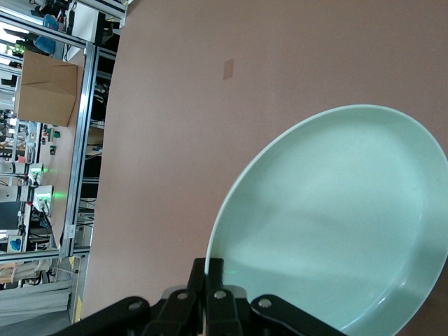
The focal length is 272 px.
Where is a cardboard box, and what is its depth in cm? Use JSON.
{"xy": [45, 94], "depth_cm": 146.4}
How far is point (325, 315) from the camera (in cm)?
19.3
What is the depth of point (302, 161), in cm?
16.0
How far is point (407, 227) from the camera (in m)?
0.196
